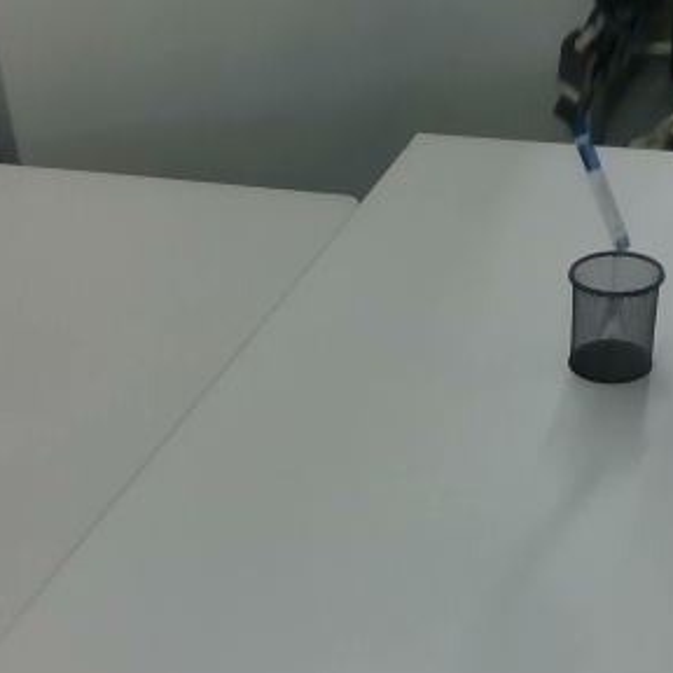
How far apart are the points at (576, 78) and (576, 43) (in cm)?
4.8
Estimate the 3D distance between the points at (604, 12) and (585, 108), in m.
0.12
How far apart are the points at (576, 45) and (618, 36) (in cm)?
4.6
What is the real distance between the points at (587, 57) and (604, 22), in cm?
3.3
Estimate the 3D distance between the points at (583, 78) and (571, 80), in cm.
2.0
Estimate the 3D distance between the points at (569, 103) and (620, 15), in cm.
9.9
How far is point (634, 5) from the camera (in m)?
1.17
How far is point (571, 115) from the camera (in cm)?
127.6
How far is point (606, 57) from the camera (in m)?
1.22
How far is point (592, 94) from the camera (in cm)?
127.8
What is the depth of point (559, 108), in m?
1.27
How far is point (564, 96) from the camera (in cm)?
126.2
